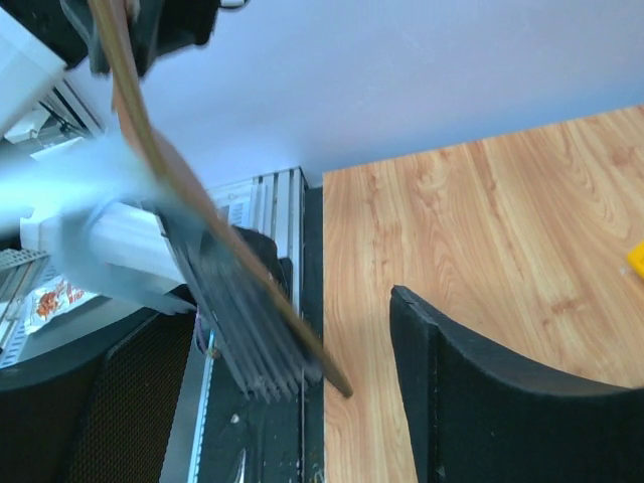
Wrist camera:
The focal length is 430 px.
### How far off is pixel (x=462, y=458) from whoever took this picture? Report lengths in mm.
78 mm

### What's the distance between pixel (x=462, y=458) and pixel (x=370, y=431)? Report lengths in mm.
415 mm

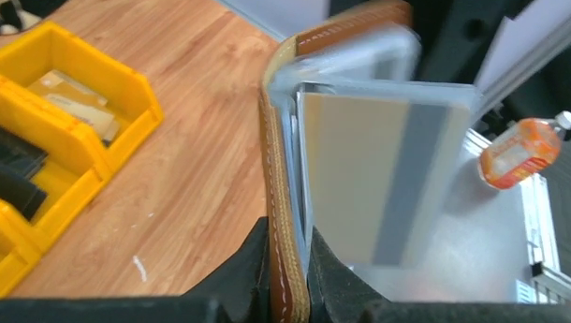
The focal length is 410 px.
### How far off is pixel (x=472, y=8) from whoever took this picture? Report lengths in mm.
160 mm

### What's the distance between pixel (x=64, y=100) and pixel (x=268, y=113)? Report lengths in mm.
523 mm

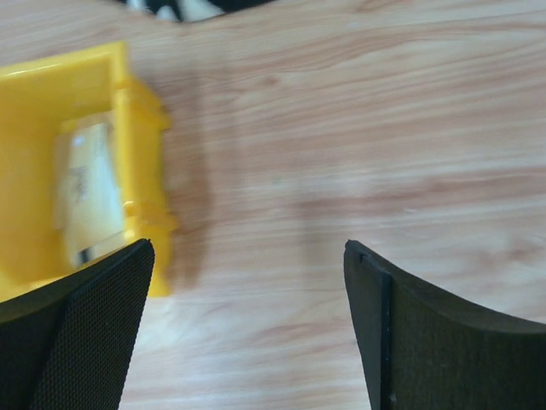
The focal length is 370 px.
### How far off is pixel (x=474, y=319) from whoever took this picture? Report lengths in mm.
74 mm

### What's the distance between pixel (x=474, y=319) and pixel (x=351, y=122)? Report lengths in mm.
242 mm

